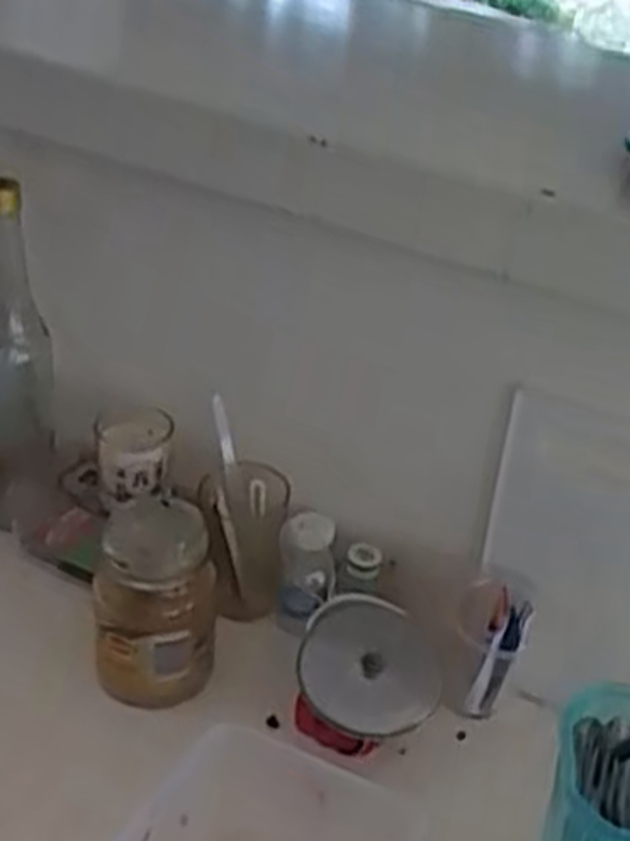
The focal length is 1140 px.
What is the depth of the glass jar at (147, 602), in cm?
76.3
